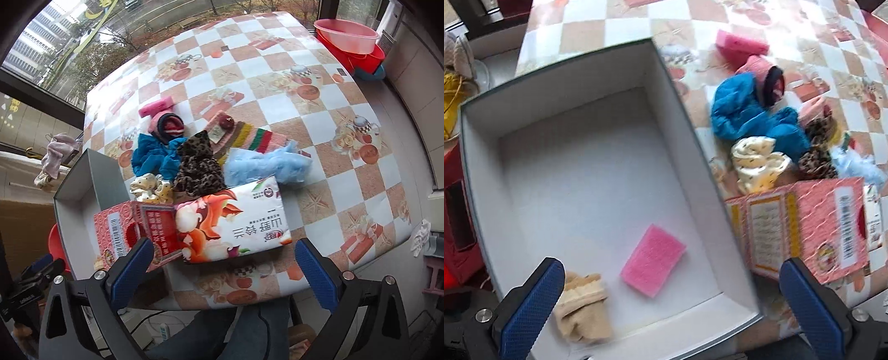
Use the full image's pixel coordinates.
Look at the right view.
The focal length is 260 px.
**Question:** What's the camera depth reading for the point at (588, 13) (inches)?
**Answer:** 12.6 inches

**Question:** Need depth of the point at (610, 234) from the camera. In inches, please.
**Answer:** 10.7 inches

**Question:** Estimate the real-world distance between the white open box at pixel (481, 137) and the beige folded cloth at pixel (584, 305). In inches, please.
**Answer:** 8.1 inches

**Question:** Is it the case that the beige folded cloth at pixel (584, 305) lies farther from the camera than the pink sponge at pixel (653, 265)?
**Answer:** no

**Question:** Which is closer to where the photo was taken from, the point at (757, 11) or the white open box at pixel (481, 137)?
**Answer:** the white open box at pixel (481, 137)

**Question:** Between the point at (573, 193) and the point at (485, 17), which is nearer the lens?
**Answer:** the point at (573, 193)

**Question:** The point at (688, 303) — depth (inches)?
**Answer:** 10.7 inches

